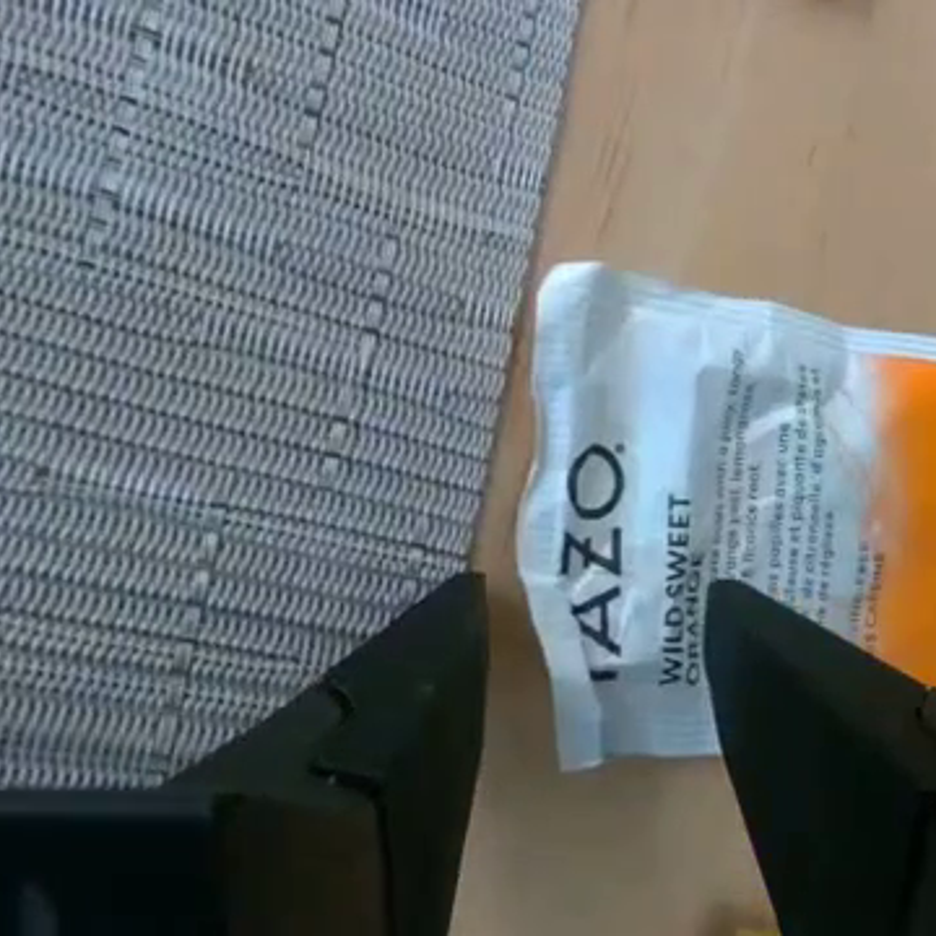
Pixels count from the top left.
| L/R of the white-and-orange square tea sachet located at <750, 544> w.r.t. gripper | right |
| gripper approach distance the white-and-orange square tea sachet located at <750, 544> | 1.4 cm |
